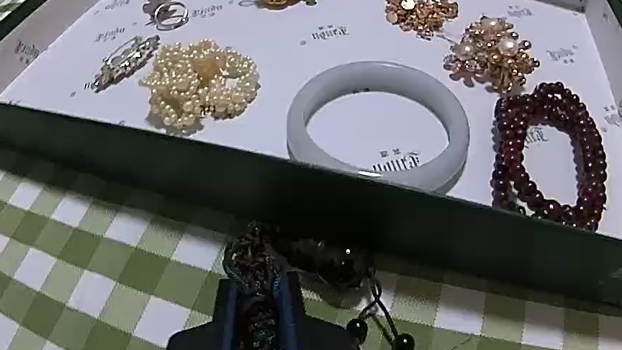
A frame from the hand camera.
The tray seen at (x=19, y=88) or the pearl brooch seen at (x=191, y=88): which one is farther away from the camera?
The tray

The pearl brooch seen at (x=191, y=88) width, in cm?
4.8 centimeters

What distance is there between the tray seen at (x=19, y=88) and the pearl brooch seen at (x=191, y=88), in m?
0.123 meters

